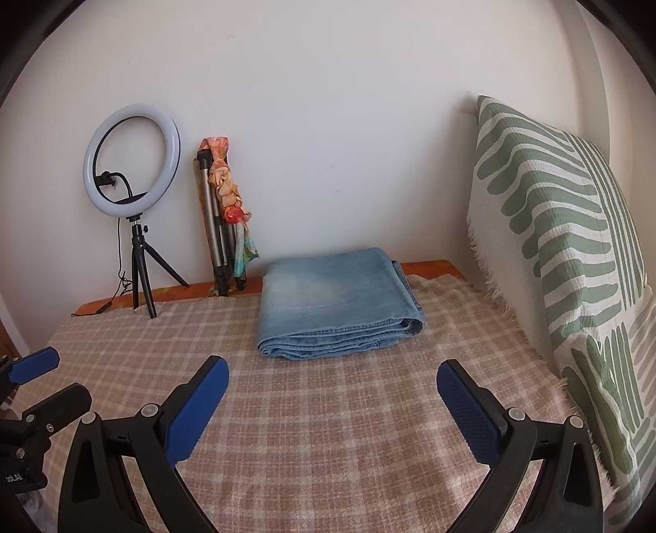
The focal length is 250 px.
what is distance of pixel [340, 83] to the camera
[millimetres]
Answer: 375mm.
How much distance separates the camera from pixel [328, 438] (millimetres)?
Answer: 236mm.
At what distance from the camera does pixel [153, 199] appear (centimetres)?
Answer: 40.2cm.
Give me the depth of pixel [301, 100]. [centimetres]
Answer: 38.9cm.
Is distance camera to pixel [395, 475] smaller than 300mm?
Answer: Yes.
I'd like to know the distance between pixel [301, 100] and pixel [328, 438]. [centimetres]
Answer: 53.8cm.
